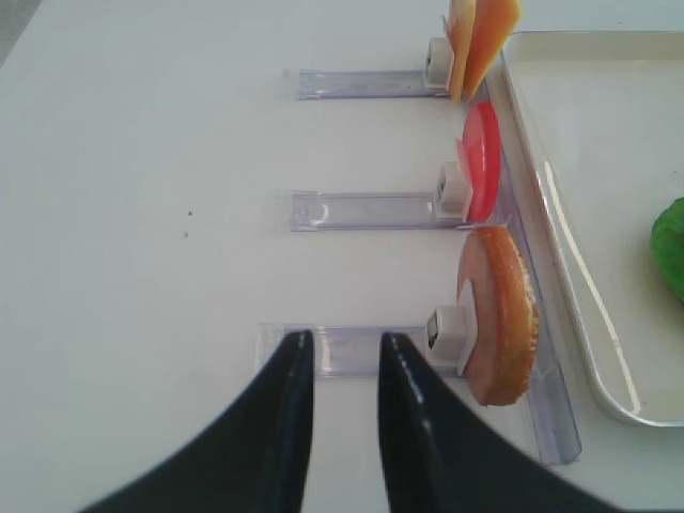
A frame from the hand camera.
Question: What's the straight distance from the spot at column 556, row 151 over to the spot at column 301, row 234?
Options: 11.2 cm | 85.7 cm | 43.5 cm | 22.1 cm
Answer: 22.1 cm

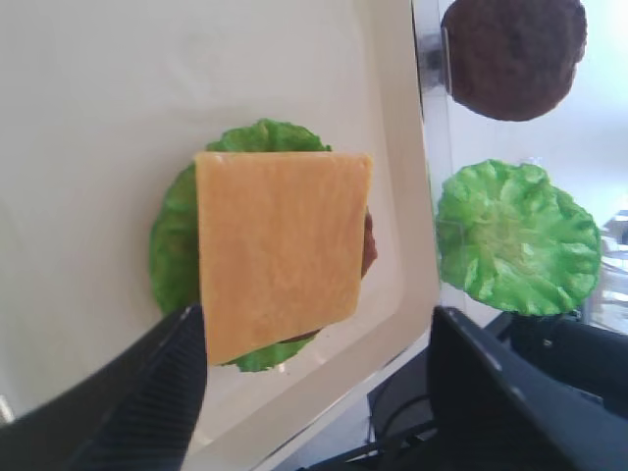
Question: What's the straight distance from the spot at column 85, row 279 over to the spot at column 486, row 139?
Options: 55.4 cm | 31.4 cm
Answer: 31.4 cm

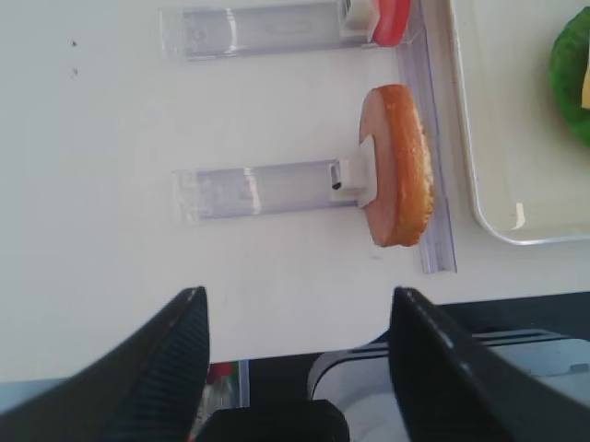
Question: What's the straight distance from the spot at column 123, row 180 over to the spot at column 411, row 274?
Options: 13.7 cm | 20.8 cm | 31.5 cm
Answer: 20.8 cm

